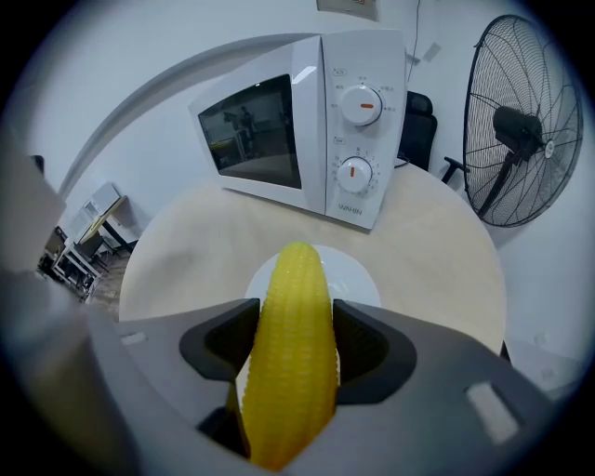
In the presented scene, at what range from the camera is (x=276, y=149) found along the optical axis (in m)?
0.208

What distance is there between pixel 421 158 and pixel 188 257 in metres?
1.577

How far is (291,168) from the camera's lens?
0.218 meters

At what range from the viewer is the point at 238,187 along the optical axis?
1.106 ft

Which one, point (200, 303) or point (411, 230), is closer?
point (200, 303)

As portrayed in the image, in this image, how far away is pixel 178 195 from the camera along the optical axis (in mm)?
436

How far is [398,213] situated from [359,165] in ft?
0.573

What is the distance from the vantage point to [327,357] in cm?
6.1

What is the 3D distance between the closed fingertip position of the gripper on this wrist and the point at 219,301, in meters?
0.121

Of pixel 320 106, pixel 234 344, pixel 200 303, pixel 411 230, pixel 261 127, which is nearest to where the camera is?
pixel 234 344

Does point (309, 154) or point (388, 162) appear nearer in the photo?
point (388, 162)

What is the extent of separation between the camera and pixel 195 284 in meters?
0.182

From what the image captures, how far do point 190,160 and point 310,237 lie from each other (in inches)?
25.42

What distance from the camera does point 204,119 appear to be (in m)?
0.229

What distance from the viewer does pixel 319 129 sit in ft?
0.451

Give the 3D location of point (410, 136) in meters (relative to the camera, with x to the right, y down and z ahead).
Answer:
(0.907, -0.786, 0.822)

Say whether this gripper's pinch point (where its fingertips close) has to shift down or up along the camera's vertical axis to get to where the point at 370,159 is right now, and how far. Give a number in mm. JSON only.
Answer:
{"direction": "up", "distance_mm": 137}

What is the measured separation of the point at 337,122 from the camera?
0.419 feet

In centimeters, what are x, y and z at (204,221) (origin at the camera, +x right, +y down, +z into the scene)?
(-22.4, -2.6, 29.4)

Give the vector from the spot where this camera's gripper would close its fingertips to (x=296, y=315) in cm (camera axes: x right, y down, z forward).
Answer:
(0.5, -0.5, -3.3)

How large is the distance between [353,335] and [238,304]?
6.6 centimetres

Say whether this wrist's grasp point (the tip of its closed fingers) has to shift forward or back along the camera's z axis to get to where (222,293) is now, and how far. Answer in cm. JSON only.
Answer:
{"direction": "forward", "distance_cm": 6.5}

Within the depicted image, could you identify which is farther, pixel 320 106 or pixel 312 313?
pixel 320 106

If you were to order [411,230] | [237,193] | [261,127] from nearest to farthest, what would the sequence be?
[261,127], [411,230], [237,193]

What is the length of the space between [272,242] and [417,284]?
22.6 centimetres

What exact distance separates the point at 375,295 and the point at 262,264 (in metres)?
0.154

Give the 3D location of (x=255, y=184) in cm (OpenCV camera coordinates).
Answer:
(-9.7, -10.7, 29.3)
